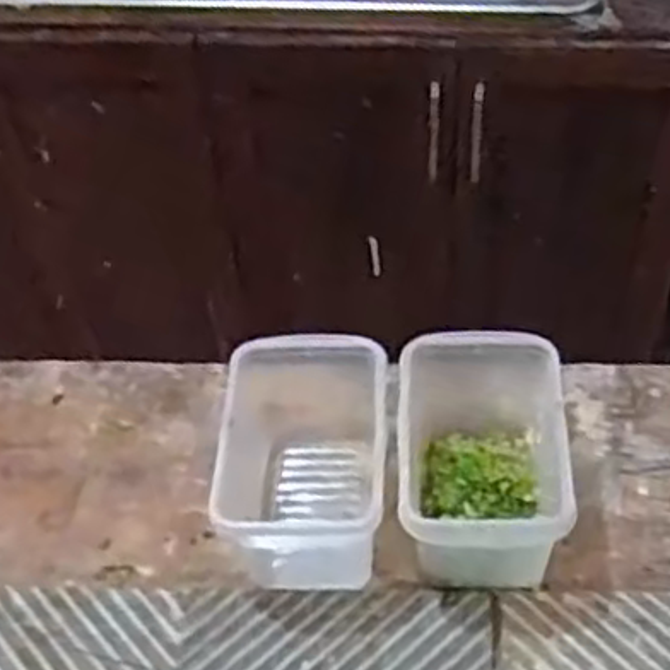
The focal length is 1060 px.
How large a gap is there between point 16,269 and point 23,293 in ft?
0.135

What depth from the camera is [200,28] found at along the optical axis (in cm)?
138.2

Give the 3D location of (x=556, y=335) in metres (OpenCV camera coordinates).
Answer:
(0.325, 0.001, 1.536)

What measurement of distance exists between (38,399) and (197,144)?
30.08 inches

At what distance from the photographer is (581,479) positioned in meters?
0.739

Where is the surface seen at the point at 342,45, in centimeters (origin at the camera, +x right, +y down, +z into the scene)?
(1.1, -37.8, 138.9)

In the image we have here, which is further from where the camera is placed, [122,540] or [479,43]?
[479,43]

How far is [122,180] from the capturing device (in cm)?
156.8

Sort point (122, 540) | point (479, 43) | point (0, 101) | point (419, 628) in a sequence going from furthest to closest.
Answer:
1. point (0, 101)
2. point (479, 43)
3. point (122, 540)
4. point (419, 628)

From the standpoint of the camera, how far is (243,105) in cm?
146.7

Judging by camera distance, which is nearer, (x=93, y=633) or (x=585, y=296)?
(x=93, y=633)

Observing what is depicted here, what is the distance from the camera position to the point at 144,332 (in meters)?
1.689

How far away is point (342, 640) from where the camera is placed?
667 mm

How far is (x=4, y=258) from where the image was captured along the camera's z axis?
164.9cm

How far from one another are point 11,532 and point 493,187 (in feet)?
2.865

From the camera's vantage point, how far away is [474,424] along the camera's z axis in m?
0.768

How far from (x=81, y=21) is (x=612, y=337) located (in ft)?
2.788

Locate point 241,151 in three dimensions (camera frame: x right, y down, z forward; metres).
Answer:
(-0.132, -0.262, 1.521)

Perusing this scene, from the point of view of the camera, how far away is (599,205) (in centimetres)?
143.7

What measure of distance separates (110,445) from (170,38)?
75.5 cm

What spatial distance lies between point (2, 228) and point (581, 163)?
2.810ft

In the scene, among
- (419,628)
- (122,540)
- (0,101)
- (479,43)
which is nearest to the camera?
(419,628)

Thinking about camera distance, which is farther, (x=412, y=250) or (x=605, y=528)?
(x=412, y=250)
